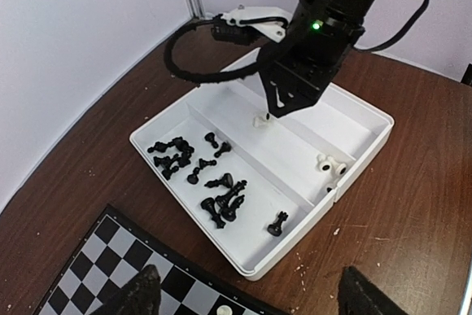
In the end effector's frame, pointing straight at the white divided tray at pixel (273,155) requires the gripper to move down.
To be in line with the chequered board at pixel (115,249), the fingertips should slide 16.9 cm left.
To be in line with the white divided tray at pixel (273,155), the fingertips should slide 3.2 cm right.
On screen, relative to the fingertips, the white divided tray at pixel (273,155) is higher.
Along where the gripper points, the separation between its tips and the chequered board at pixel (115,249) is 15.3 cm.
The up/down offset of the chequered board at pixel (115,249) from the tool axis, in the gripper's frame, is 16.4 cm down.
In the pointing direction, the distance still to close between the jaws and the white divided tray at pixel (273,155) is 26.9 cm.
